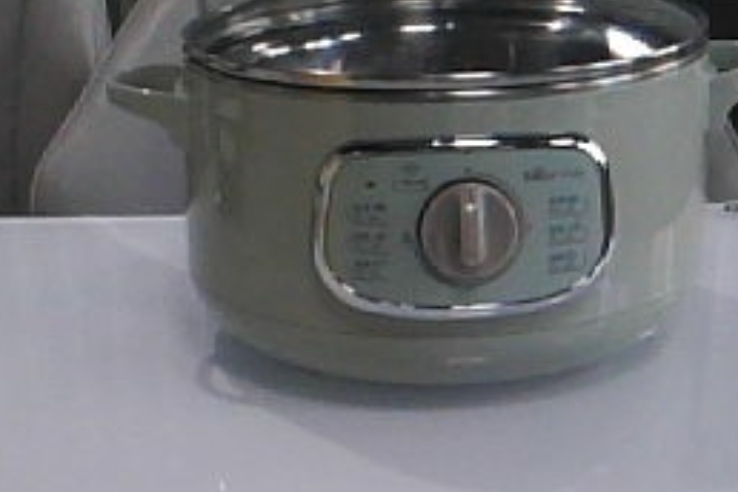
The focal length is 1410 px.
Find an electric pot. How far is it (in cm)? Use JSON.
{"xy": [444, 144], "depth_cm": 54.8}
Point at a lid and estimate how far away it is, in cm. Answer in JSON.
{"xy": [553, 35], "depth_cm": 59.3}
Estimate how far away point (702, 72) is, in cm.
60.9
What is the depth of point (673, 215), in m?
0.60
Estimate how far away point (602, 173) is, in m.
0.56
